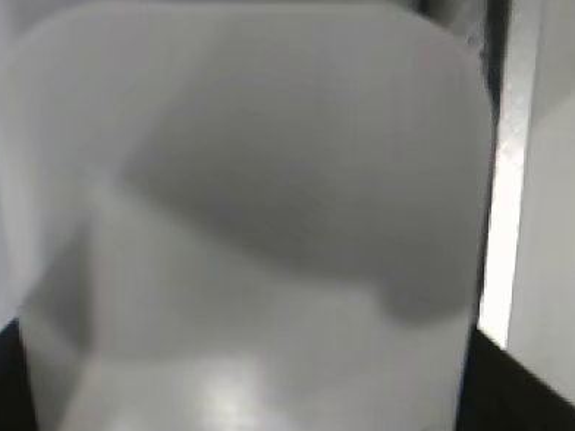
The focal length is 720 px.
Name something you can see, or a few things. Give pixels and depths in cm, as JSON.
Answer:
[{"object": "eraser", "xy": [248, 279], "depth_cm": 9.6}]

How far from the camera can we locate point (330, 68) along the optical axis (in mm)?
87

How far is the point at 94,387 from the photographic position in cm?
10.3

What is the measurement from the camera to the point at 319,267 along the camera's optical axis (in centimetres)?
9.6

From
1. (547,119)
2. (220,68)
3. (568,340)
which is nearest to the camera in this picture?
(220,68)

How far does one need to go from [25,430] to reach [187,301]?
2.8 centimetres

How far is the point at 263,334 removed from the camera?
0.099 meters

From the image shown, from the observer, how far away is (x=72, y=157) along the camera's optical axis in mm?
91

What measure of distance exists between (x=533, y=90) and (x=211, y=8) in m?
0.066

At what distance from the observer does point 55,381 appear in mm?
102

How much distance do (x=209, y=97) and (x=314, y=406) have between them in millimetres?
47

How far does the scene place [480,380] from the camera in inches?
3.77

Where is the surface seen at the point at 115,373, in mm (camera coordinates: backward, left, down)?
(-101, 24, 22)

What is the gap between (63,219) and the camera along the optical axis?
0.306 ft

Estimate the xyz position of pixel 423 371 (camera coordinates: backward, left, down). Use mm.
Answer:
(-101, -19, 22)

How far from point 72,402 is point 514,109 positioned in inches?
3.30

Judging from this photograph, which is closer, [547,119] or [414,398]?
[414,398]
